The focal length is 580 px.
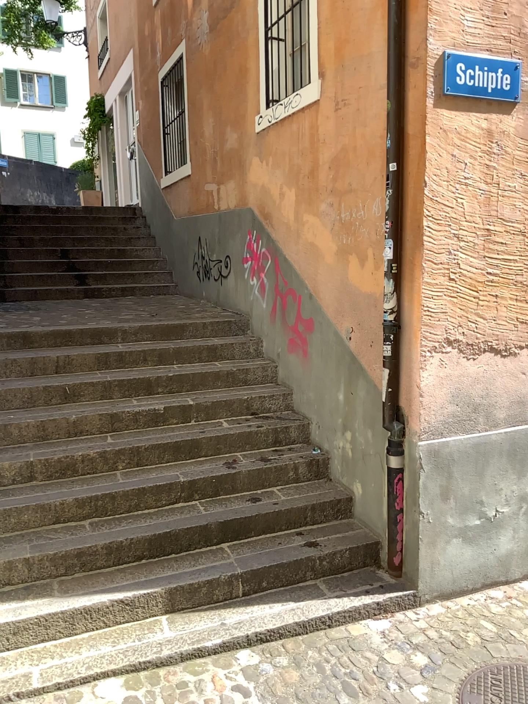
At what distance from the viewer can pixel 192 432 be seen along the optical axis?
4.12 meters

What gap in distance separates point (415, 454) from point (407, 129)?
1.76 metres

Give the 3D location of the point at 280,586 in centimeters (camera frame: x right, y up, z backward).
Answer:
(9, -135, -334)

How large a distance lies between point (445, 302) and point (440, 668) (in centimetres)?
183

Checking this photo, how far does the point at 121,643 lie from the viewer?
2.85 metres

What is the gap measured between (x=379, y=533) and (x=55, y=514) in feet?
6.39

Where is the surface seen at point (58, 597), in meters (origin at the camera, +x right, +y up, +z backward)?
(-1.06, -1.27, -3.00)

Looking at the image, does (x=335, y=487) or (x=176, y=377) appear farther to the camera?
(x=176, y=377)

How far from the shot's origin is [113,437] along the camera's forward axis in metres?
3.94

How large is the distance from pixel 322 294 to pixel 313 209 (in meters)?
0.61

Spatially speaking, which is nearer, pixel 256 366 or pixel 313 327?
pixel 313 327

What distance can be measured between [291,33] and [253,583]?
380cm

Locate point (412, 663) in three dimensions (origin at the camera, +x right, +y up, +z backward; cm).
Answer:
(72, -152, -284)

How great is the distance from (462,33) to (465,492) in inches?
98.2

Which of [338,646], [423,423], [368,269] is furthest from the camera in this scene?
[368,269]

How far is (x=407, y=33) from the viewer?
3035mm

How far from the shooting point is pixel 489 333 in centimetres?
332

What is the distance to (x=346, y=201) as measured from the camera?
3.70 meters

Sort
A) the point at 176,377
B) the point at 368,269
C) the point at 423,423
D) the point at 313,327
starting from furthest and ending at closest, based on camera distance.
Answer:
the point at 176,377
the point at 313,327
the point at 368,269
the point at 423,423

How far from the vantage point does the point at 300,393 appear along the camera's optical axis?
4.48m

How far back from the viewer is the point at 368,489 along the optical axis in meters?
3.69

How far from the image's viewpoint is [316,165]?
13.3ft

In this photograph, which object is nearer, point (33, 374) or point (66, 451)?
point (66, 451)
